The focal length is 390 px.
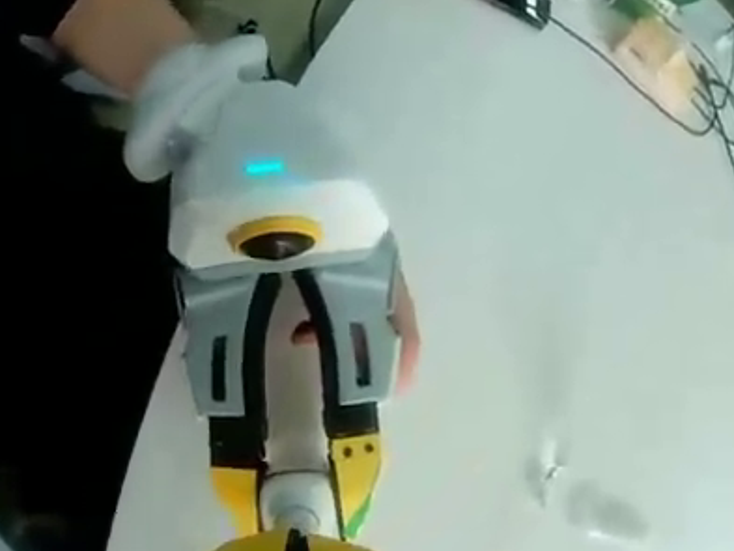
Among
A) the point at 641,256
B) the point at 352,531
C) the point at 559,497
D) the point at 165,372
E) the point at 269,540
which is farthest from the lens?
the point at 641,256

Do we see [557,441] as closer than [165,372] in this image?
No

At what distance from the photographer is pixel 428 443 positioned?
23.1cm

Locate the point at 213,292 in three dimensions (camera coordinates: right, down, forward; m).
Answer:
(-0.062, 0.006, 0.153)

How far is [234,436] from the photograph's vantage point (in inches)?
5.62

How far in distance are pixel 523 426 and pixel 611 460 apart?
4.01 inches

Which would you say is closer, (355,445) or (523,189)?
(355,445)

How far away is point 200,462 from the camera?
0.20 m

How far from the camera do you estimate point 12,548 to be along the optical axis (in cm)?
18.5

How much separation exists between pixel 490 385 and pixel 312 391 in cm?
11.6

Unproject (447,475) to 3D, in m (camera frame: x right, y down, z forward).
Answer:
(0.055, 0.126, 0.229)

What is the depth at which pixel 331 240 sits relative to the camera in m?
0.13

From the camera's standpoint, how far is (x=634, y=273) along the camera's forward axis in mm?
287

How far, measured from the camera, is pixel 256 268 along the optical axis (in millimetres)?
145

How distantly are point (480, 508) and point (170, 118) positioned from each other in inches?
10.85

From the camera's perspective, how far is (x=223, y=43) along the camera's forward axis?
0.350 ft

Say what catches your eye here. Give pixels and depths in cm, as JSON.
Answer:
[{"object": "worktop", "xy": [576, 258], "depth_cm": 27.7}]

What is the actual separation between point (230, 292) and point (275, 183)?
7.4 cm
